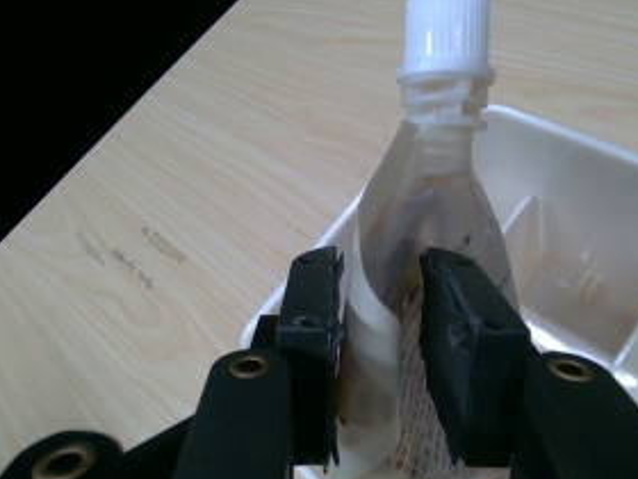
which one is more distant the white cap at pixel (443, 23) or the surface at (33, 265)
The surface at (33, 265) is the farther one.
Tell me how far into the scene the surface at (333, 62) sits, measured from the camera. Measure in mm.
357 mm.
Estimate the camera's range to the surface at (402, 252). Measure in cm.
Roughly 10.3 cm from the viewpoint.
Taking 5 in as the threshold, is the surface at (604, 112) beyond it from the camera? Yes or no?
Yes.
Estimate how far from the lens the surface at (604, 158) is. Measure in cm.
About 15.4 cm.
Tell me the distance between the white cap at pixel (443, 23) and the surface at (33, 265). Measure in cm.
Around 36.0 cm, point to point.
